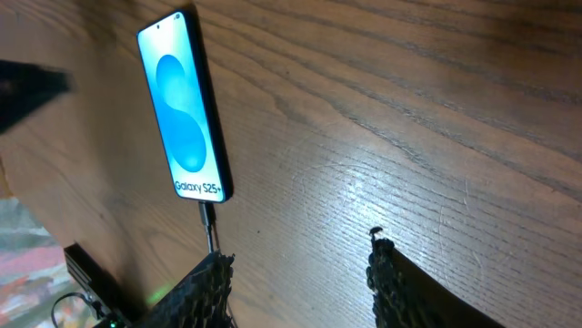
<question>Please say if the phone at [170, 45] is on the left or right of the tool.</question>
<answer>Left, no doubt.</answer>
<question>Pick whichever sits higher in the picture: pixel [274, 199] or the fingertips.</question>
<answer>In the picture, pixel [274, 199] appears higher than the fingertips.</answer>
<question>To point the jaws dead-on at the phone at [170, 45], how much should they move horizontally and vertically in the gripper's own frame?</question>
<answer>The gripper should go 0.096 meters left and 0.059 meters up.</answer>
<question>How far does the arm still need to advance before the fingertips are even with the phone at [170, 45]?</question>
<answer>Approximately 0.181 meters.</answer>
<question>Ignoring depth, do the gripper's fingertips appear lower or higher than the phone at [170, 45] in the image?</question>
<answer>The gripper's fingertips are lower in the image.</answer>
